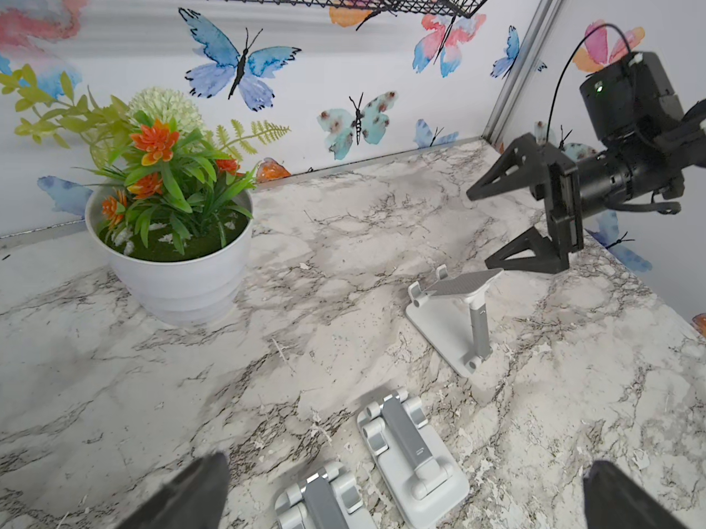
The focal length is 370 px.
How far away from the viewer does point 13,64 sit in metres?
0.373

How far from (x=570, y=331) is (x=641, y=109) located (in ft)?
0.985

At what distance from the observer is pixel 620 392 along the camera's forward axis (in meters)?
0.448

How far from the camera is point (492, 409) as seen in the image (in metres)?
0.408

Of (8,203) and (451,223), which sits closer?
(8,203)

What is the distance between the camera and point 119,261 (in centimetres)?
32.1

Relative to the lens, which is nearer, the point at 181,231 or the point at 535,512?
the point at 181,231

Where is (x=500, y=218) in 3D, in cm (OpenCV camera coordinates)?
(26.1, -7.5, 62.9)

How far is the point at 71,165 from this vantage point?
45.0 cm

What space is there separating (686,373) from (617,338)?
0.357 feet

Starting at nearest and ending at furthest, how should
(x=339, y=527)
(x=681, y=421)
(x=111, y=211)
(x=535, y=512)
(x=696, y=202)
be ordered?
1. (x=339, y=527)
2. (x=111, y=211)
3. (x=535, y=512)
4. (x=681, y=421)
5. (x=696, y=202)

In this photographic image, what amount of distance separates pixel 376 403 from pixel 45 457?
26.7cm

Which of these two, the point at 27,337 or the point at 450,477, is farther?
the point at 27,337

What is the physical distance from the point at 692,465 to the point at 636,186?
339 mm

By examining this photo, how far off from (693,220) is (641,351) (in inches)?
9.98

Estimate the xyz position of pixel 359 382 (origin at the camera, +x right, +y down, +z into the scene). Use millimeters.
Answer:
(10, 119, 405)

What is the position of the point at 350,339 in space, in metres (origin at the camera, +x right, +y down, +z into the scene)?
(0.000, 0.081, 0.434)

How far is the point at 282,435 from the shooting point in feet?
1.187

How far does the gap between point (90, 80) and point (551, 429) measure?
1.959 feet

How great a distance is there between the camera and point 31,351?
0.376m

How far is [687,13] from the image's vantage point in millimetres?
497

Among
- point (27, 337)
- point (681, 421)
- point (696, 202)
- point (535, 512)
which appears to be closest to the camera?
point (535, 512)

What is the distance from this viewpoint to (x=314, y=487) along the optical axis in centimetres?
31.6
